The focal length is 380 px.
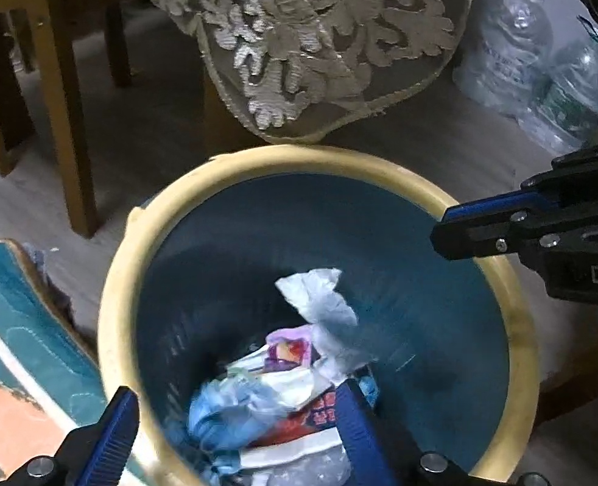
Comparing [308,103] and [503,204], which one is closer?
[503,204]

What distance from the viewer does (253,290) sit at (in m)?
0.34

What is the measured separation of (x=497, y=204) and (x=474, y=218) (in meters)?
0.01

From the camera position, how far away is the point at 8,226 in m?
0.50

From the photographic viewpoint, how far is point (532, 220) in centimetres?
12.0

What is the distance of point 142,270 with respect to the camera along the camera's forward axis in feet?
0.61

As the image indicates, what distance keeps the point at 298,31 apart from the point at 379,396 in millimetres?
337

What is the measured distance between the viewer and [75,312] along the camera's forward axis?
1.413ft

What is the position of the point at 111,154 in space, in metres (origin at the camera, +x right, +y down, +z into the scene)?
(-0.347, -0.178, 0.636)

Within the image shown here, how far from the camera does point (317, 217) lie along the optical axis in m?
0.30

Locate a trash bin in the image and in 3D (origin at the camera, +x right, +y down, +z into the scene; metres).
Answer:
(519, 321), at (0.146, 0.044, 0.210)

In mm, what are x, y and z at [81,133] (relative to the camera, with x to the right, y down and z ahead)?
(-264, -148, 402)

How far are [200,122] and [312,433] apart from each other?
63.8cm

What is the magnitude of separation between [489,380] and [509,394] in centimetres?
2.8

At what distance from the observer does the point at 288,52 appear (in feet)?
0.69

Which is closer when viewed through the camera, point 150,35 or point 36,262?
point 36,262

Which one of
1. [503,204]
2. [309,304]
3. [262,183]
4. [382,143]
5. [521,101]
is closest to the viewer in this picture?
[503,204]

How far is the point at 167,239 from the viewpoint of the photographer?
8.27 inches
